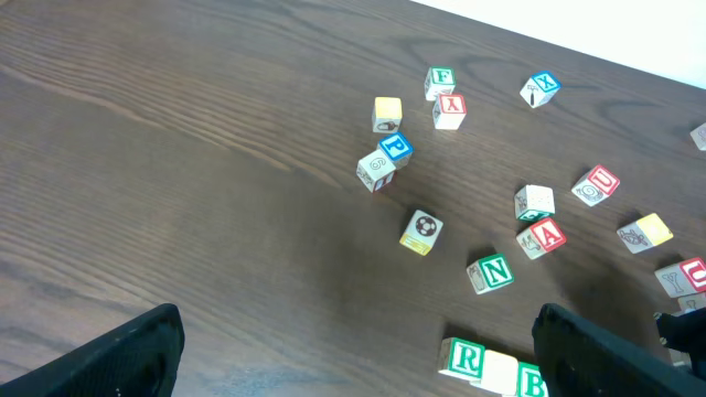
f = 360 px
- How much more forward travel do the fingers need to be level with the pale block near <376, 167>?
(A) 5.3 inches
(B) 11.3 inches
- B
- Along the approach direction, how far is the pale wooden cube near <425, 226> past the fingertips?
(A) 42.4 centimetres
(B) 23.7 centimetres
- B
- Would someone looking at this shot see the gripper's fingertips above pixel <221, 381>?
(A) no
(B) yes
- B
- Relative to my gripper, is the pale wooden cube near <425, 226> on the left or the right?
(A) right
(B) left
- A
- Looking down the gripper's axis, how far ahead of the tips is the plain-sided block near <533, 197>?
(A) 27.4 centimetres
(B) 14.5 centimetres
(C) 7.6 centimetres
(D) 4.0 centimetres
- A
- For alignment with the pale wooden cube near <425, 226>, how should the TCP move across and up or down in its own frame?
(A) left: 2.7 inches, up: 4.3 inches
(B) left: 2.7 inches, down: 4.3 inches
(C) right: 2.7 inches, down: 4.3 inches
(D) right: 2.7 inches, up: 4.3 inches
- C
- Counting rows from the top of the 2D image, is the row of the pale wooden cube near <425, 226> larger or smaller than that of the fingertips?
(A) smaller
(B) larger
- A
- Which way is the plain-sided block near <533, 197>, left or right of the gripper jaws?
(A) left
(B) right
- B
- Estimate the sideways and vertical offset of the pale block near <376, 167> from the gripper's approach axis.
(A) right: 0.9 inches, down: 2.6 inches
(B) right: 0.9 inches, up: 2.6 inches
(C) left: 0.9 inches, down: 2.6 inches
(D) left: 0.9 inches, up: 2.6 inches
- A
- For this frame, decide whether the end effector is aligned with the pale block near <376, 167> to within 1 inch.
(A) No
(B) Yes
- A
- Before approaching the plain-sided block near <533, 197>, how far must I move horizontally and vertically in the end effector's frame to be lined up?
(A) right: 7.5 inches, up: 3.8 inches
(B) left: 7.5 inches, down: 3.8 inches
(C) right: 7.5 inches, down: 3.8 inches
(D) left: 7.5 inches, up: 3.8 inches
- C
